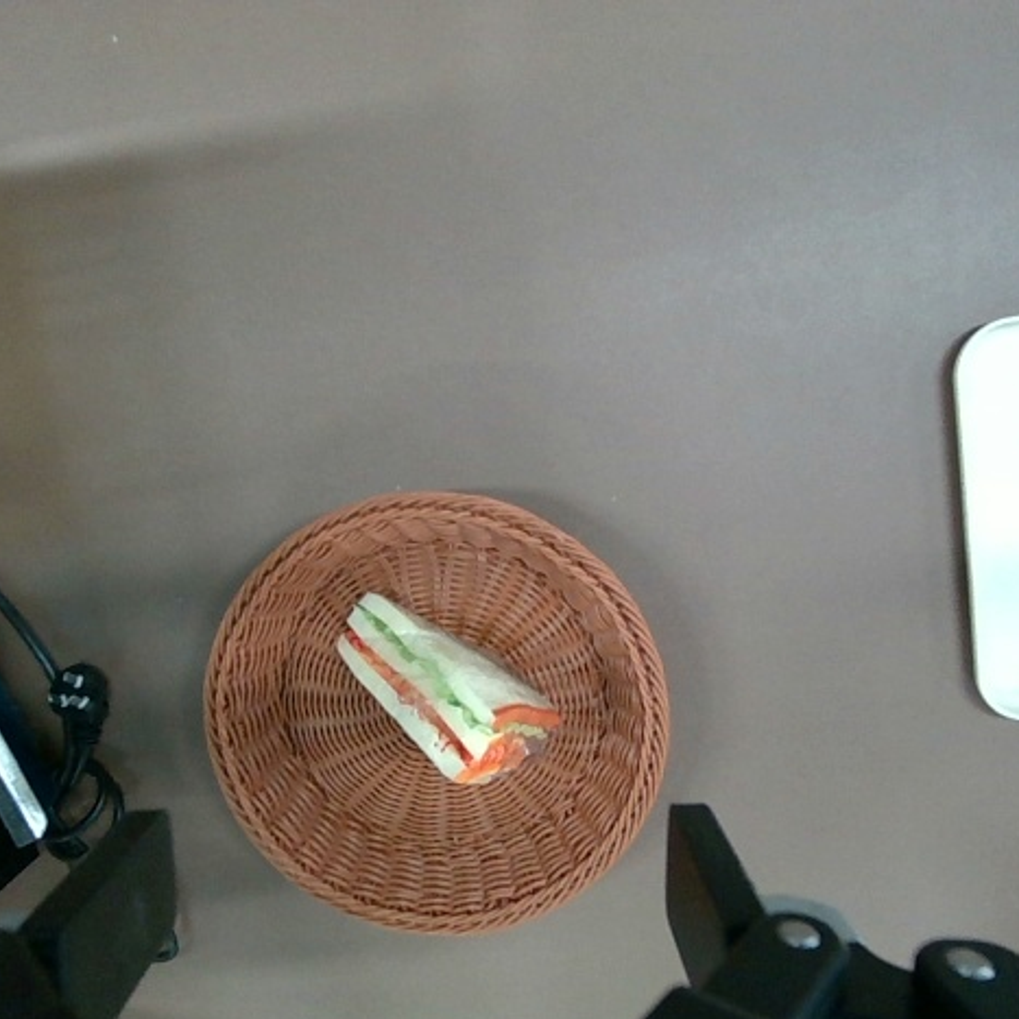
Which one would leave more free room on a small plate if set down on it, the sandwich or the basket located at x=337, y=797?
A. the sandwich B. the basket
A.
If each were laid down on its own shelf, which would need the longer shelf, the basket located at x=337, y=797 or the sandwich?
A. the basket B. the sandwich
A.
To push the basket located at x=337, y=797 off the nearer of the photo's left and right edges, which side of it do I poke, right or left?
A. left B. right
B.
